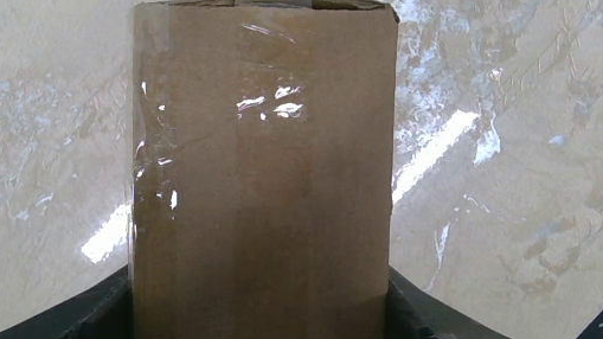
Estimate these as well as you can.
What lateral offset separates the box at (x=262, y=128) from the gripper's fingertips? 0.3 centimeters to the right
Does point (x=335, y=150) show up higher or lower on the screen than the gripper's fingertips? higher
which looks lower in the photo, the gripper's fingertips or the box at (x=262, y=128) the gripper's fingertips
